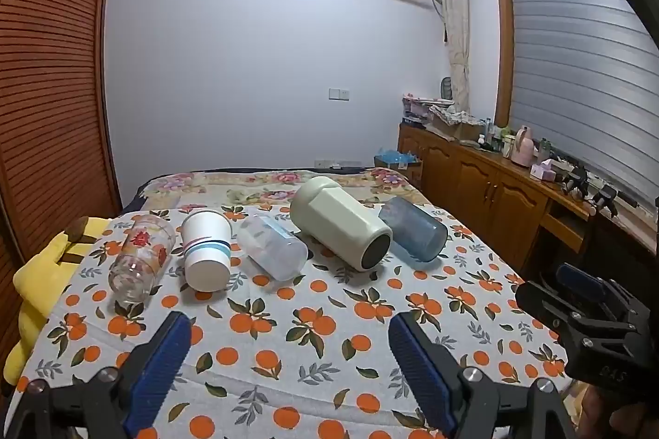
Determine the bigger item in real life: the white paper cup or the cream faceted tumbler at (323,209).
(A) the cream faceted tumbler (B) the white paper cup
A
In the picture, would the white paper cup be moved right or left to get to the cream faceted tumbler?
(A) left (B) right
B
